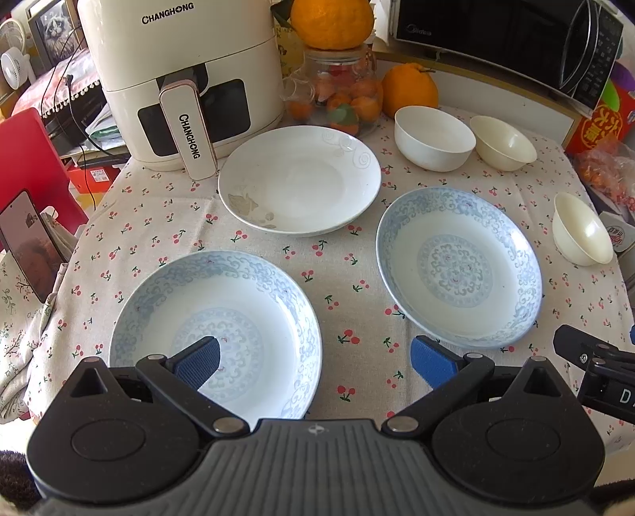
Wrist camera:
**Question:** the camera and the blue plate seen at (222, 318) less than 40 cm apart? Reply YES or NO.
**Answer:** YES

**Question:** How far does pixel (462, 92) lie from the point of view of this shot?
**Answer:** 42.9 cm

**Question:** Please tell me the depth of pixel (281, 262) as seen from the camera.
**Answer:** 26.8 cm

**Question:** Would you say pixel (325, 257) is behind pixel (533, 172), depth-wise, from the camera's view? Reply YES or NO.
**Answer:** NO

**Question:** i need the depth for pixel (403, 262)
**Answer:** 26.1 cm

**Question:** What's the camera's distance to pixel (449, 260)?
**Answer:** 26.1 cm

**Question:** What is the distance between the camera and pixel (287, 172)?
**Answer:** 32.9 cm

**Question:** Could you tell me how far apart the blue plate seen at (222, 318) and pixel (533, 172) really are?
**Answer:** 48.3 cm

